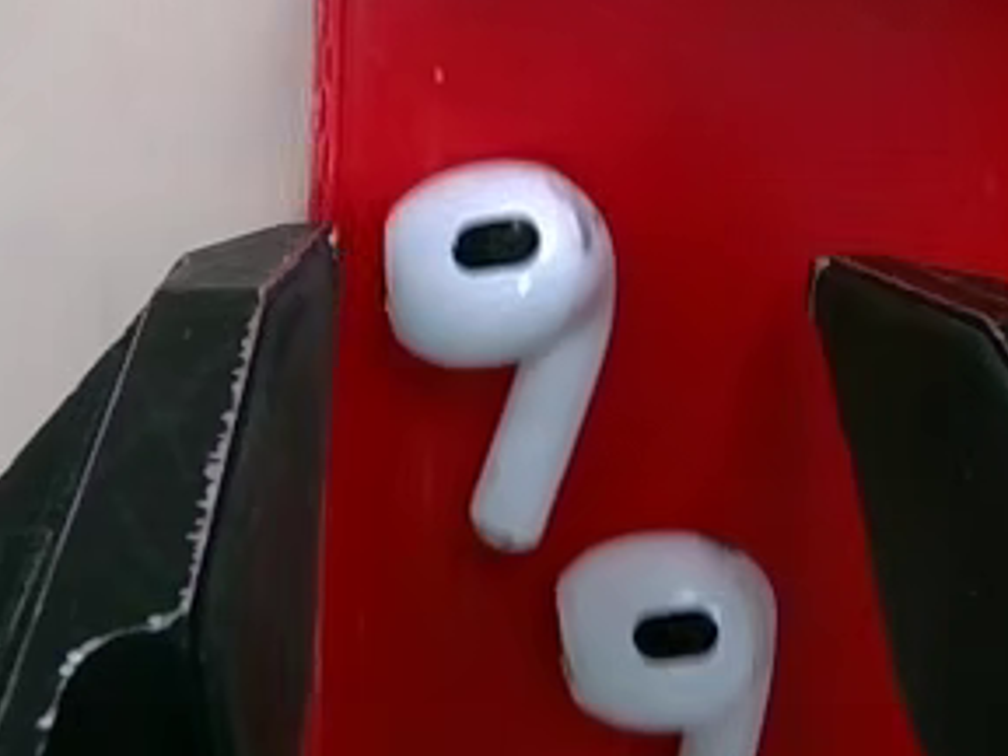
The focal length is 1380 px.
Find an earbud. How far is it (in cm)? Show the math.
Pixel: (495, 250)
Endpoints: (500, 162), (500, 547)
Size in pixels = 547 - 162 = 385 px
True size: about 3.0 cm
Depth = focal length * true size / size in pixels = 1380 * 3.0 / 385 = 10.8 cm
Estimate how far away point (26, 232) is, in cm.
11.0
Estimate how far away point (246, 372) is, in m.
0.072
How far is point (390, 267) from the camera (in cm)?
10.2
